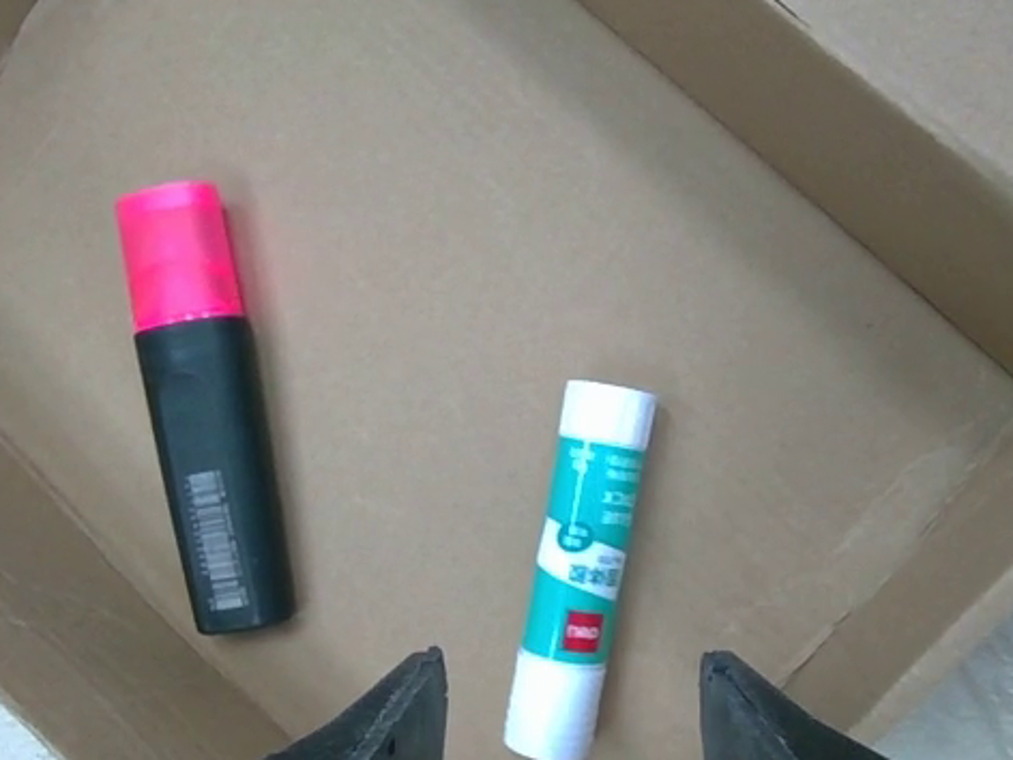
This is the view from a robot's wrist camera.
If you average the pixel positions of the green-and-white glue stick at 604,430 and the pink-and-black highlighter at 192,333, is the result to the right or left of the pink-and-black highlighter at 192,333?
right
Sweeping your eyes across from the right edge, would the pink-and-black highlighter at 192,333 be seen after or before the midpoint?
after
